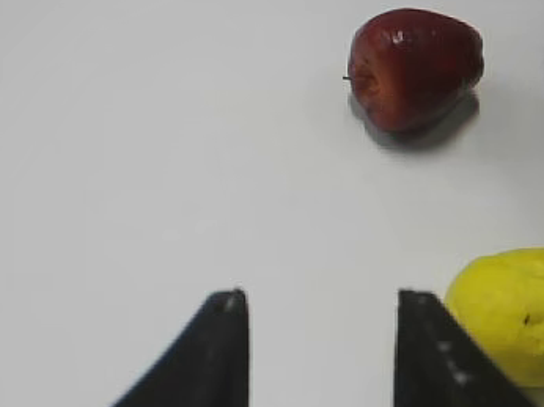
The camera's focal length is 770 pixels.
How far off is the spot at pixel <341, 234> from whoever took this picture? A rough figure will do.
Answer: Its depth is about 17 in.
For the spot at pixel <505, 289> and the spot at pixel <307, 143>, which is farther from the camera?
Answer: Looks like the spot at pixel <307, 143>.
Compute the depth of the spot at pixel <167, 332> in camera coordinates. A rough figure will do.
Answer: Approximately 15 in.
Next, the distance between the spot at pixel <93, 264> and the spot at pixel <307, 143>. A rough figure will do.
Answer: roughly 6 in
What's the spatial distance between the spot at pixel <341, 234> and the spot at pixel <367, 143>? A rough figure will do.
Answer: That's roughly 3 in.
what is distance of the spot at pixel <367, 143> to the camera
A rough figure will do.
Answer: It's 18 in away.
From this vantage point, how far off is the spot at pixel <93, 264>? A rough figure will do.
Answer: Its depth is about 16 in.
